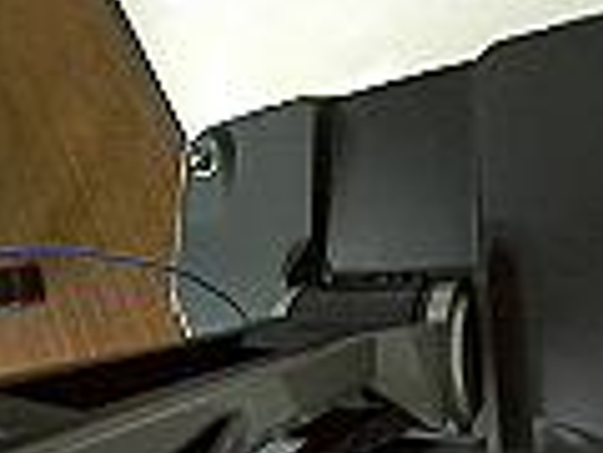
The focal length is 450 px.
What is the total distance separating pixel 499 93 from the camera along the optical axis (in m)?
0.43

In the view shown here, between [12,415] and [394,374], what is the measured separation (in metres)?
0.22

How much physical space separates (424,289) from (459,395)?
0.09 m

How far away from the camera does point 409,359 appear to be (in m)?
0.31

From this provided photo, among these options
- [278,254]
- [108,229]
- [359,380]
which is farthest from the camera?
[108,229]

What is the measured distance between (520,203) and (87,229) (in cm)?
109.9

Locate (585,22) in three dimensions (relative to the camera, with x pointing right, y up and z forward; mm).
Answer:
(253, 182, 393)

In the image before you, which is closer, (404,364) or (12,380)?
(12,380)

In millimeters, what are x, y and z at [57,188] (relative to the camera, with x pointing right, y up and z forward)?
(-688, 107, 1328)

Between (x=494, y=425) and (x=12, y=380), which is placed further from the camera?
(x=494, y=425)

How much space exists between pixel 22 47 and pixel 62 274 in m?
0.68

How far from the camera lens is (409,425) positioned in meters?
0.33

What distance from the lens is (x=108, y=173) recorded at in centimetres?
120.2

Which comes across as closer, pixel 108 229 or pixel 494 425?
pixel 494 425

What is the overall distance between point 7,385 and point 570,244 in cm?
40.0

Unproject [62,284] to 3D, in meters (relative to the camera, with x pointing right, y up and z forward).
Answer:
(-0.678, -0.166, 1.332)

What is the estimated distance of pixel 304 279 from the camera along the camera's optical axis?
519mm

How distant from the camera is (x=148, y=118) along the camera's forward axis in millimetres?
1095

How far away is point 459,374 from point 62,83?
4.516ft

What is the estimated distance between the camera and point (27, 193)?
1.42 metres

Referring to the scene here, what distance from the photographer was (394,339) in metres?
0.30

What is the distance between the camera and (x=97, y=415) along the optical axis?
0.520 ft

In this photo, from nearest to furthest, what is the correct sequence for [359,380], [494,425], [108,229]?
[359,380] → [494,425] → [108,229]
